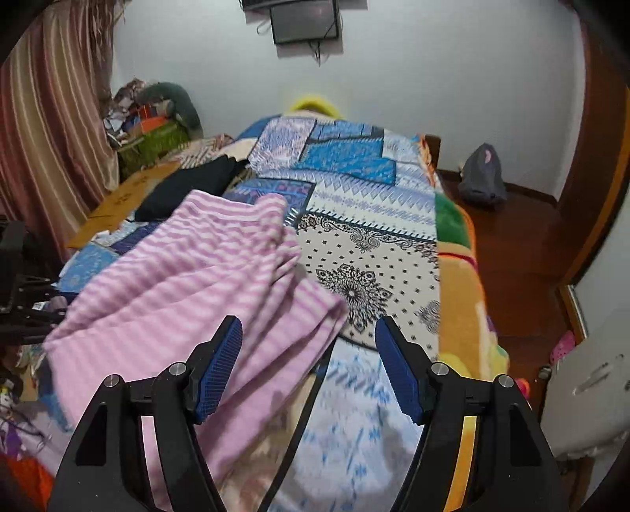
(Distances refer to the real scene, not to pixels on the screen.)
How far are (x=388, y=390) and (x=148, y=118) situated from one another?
1956mm

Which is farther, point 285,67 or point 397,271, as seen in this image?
point 285,67

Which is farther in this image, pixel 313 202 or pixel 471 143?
pixel 471 143

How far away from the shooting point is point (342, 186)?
0.43m

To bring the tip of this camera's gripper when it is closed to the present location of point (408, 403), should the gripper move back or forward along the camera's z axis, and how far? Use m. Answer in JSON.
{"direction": "back", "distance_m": 0.062}

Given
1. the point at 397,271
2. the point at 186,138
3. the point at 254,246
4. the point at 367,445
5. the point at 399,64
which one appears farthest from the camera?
the point at 186,138

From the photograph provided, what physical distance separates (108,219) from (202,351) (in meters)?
0.90

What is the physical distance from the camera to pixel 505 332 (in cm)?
69.3

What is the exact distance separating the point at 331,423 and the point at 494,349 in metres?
0.24

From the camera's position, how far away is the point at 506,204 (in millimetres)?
1238

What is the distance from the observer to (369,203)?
41.3 centimetres

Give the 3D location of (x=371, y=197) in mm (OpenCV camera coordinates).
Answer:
(116, -118, 420)

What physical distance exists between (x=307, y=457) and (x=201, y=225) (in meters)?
0.26

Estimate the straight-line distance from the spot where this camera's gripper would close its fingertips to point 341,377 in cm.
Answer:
10.5

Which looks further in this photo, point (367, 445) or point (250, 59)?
point (250, 59)

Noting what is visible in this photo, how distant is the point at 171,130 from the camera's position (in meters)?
1.41

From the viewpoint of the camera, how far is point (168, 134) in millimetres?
1390

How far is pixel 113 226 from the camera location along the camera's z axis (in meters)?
0.61

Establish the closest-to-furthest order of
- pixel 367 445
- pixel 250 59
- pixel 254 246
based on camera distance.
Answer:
pixel 367 445
pixel 254 246
pixel 250 59

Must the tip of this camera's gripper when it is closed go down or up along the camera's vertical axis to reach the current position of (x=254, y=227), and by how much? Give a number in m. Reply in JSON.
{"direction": "up", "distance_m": 0.073}

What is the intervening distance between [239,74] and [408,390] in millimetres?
1832

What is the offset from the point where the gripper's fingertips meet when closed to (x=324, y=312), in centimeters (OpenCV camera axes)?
(1.5, 0.9, 9.0)

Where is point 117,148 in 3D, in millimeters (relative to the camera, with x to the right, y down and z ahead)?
(-1433, -864, 1278)

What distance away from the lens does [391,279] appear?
31.6 cm

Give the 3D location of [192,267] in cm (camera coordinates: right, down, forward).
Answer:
(-11.2, 0.5, 22.2)

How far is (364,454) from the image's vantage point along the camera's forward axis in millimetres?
157

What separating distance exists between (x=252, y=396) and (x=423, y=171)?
21.26 inches
